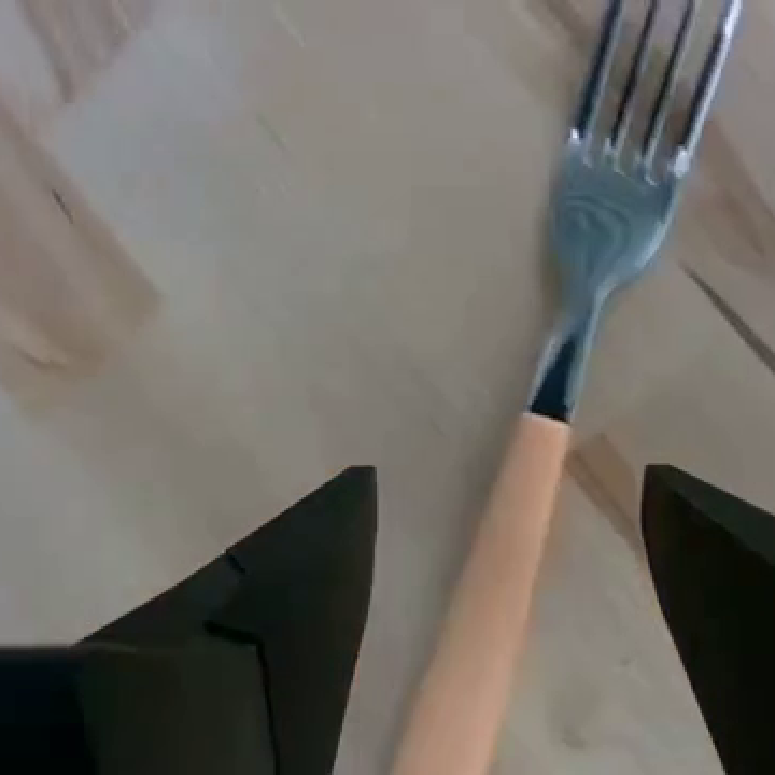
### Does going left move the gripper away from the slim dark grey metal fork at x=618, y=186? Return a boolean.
true

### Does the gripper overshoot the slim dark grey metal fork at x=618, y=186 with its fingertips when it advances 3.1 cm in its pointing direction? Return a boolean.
false

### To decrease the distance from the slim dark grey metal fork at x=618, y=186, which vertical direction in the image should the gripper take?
up

